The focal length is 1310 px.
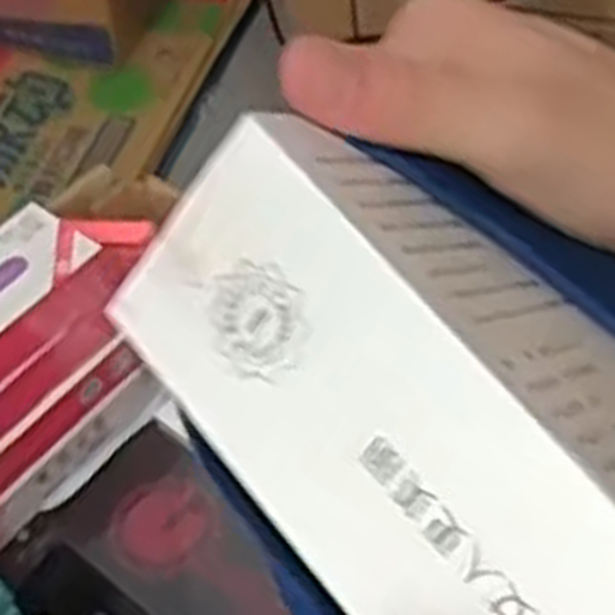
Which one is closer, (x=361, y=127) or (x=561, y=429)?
(x=561, y=429)

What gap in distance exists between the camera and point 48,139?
1.25 meters

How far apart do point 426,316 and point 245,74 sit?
1.15 m

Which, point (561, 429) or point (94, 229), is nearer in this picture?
point (561, 429)

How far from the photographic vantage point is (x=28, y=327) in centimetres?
87.6

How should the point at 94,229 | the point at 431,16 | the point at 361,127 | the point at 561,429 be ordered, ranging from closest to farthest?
the point at 561,429, the point at 361,127, the point at 431,16, the point at 94,229

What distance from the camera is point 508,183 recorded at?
1.037ft

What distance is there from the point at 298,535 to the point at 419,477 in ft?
0.11

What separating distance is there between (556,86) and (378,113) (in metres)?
0.05

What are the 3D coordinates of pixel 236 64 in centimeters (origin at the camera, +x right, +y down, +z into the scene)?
(-7.4, -25.6, 137.3)

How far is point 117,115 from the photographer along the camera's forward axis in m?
1.34

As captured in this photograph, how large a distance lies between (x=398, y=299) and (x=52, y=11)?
107.9 cm

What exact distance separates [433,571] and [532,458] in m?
0.03

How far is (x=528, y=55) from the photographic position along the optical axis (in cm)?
32.7

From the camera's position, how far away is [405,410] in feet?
0.88

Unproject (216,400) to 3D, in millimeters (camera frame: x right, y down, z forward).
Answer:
(-20, 21, 293)

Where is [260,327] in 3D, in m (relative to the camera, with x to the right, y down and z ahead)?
(-0.010, 0.004, 0.284)

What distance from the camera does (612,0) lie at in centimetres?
96.2

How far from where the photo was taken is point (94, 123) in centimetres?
134.5

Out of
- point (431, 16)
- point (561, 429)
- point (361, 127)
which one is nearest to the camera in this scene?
point (561, 429)

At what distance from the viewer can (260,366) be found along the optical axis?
28.6cm

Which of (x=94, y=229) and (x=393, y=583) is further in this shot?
(x=94, y=229)

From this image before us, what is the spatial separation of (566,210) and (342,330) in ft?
0.27
